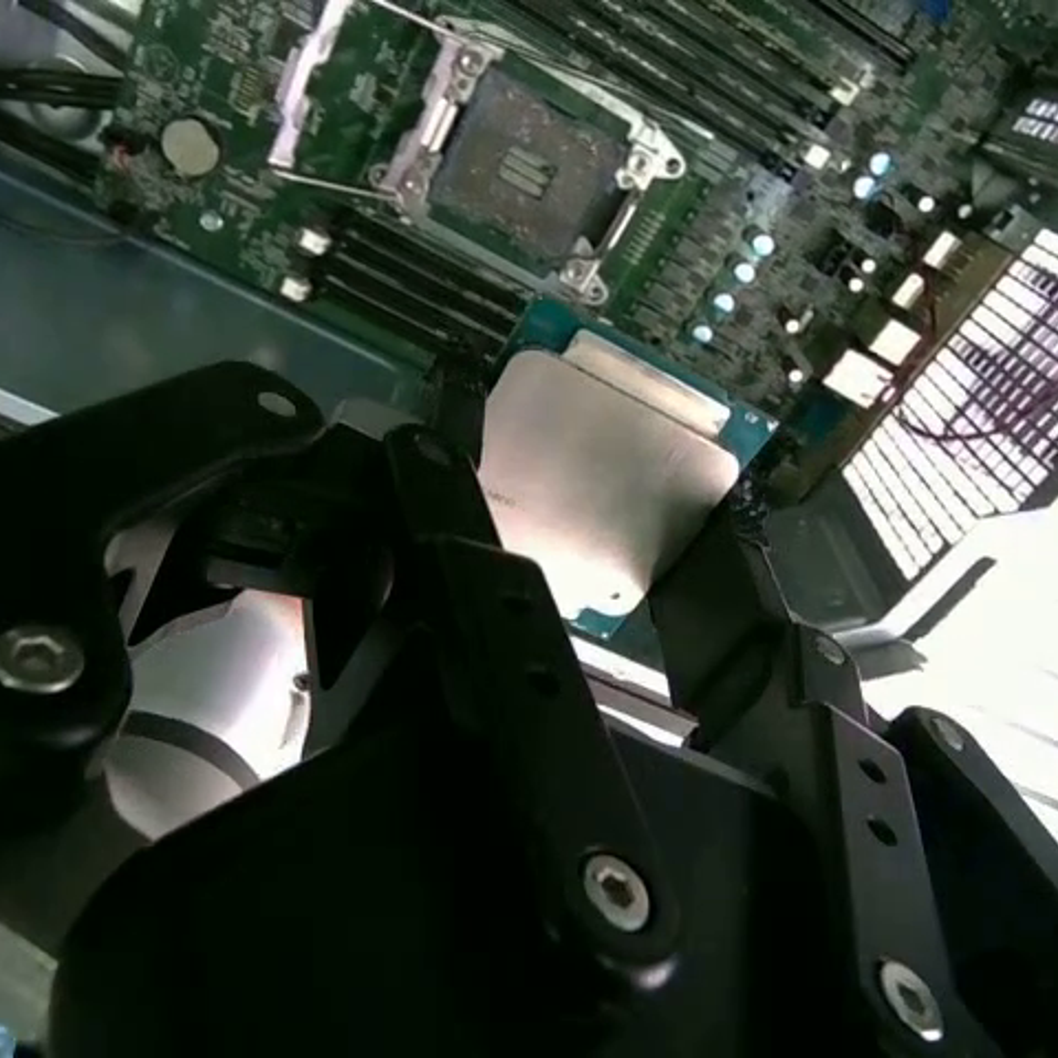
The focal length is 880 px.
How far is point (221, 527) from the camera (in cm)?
9.9
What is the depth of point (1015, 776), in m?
0.532
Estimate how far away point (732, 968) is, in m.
0.067
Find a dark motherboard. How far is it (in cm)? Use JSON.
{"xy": [708, 175], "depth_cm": 32.6}
